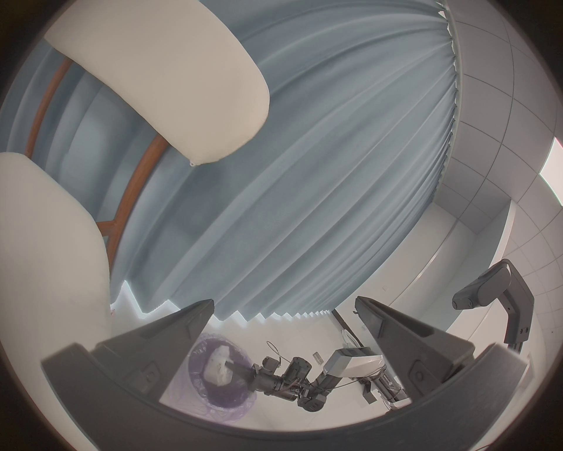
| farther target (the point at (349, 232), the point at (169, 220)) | the point at (349, 232) |
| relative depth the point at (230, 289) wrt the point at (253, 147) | 7 in |
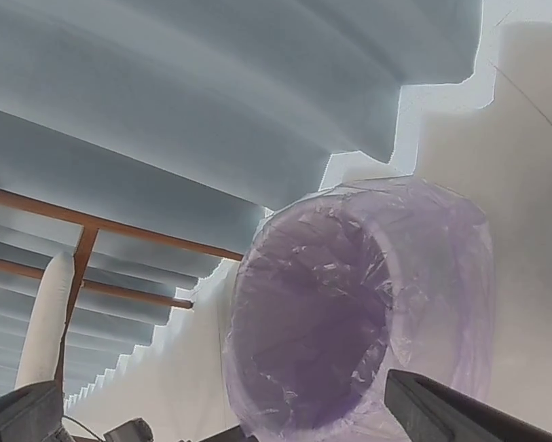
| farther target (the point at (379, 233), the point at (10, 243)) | the point at (10, 243) |
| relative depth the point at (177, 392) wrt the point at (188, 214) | 11 in |
